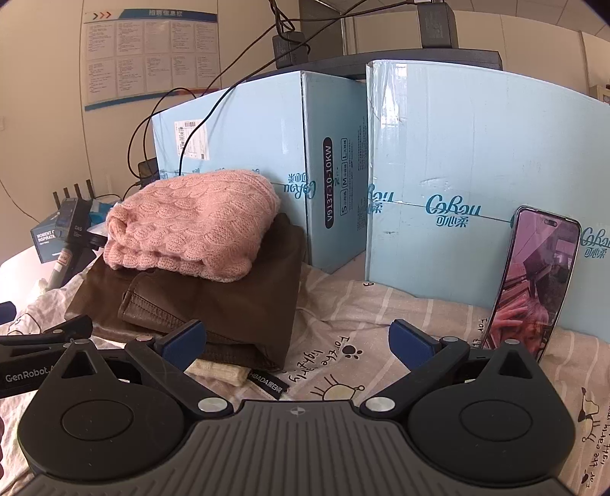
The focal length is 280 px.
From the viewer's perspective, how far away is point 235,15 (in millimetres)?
1914

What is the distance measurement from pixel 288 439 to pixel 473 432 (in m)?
0.038

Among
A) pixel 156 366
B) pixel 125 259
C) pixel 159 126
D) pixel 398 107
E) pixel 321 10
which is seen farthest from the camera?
pixel 321 10

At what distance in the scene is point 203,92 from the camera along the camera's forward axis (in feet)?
6.518

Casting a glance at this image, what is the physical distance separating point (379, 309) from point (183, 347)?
22.6 cm

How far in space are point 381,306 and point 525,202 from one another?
0.185 metres

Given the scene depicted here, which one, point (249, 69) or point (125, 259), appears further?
point (249, 69)

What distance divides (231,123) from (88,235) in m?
0.323

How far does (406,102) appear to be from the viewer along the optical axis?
220 millimetres

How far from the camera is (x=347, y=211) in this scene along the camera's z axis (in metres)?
0.407

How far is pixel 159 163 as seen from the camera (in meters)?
0.613

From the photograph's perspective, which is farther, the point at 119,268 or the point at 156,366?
the point at 119,268

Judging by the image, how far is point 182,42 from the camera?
1.669 m

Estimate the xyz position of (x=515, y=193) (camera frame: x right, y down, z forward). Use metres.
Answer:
(0.202, -0.056, 0.200)

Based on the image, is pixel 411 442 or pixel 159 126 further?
pixel 159 126

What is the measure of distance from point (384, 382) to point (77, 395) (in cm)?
24.1

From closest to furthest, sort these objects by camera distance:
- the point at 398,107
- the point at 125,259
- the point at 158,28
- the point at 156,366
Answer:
the point at 156,366 < the point at 398,107 < the point at 125,259 < the point at 158,28

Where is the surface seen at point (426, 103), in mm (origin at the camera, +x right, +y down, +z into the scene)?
(118, -136, 211)

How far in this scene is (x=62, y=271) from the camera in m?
0.387

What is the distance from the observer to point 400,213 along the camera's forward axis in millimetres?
269

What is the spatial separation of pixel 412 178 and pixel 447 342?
20.1cm

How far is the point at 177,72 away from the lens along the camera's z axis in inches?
68.83

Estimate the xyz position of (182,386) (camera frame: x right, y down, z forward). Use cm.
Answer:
(-2.9, 3.4, 6.3)
